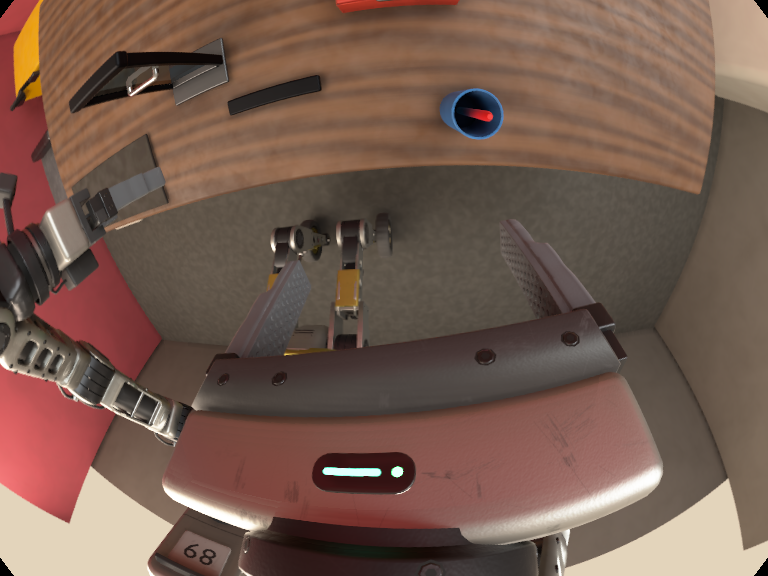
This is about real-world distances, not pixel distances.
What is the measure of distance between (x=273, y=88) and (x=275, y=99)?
2.1 centimetres

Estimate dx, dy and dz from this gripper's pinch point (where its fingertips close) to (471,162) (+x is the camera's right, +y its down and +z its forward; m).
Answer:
(0.143, -0.200, 0.290)

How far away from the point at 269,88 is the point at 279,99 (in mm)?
29

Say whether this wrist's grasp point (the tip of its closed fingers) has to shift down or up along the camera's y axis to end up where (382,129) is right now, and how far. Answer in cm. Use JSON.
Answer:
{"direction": "up", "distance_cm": 24.5}

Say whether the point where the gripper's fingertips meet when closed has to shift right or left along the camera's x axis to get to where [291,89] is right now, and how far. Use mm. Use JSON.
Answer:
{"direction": "left", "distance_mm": 160}

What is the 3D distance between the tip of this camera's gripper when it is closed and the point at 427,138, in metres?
0.362

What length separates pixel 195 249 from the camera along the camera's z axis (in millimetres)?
1529

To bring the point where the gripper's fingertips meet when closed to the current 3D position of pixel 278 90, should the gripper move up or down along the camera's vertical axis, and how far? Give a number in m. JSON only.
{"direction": "up", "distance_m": 0.311}

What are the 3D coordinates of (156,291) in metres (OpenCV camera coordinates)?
(-1.873, 0.029, 1.802)

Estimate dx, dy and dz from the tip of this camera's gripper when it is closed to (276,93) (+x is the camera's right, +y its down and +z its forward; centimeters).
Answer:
(-18.8, -30.8, 22.0)

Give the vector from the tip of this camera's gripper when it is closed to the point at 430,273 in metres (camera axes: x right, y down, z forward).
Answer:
(0.245, -0.061, 1.373)

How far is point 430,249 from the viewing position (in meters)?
1.434

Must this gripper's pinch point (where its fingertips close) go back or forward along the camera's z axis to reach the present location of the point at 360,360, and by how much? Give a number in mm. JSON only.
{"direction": "back", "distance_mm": 85}

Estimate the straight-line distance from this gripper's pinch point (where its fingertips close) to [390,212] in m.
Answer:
1.225

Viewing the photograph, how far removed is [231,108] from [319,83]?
0.559ft

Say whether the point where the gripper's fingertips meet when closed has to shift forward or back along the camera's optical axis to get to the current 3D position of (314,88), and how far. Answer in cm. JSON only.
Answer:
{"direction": "forward", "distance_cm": 21.7}

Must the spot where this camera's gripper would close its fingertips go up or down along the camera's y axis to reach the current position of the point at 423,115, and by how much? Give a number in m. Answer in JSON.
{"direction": "up", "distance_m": 0.263}

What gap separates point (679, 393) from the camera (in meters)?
1.138

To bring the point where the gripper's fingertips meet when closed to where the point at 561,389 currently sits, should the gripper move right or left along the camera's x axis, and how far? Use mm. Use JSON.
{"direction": "right", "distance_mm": 26}

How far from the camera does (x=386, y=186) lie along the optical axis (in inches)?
49.09
